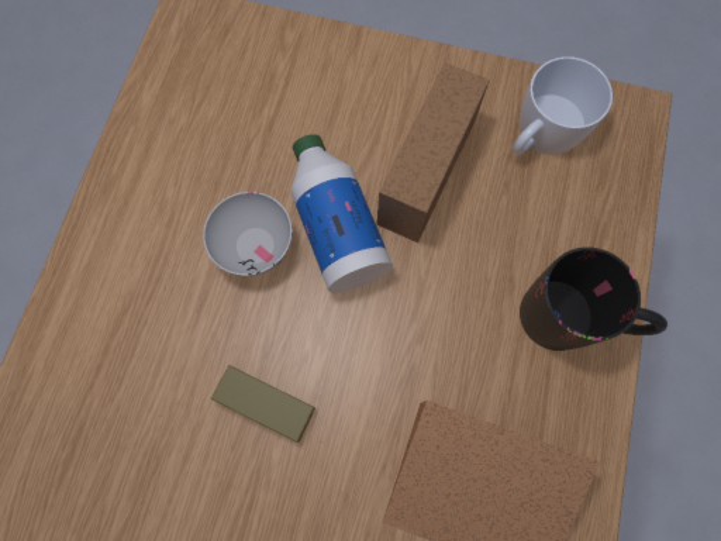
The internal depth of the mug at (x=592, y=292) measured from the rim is 0.086 m.
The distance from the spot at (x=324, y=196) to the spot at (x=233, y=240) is 0.110 m.
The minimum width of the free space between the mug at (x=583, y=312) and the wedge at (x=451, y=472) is 0.083 m.
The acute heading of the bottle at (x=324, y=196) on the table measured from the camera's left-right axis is 69 deg.
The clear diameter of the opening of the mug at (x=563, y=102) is 0.073 m.
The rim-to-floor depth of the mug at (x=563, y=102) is 0.054 m.
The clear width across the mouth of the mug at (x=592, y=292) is 0.072 m.
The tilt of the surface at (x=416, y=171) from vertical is 90 deg.
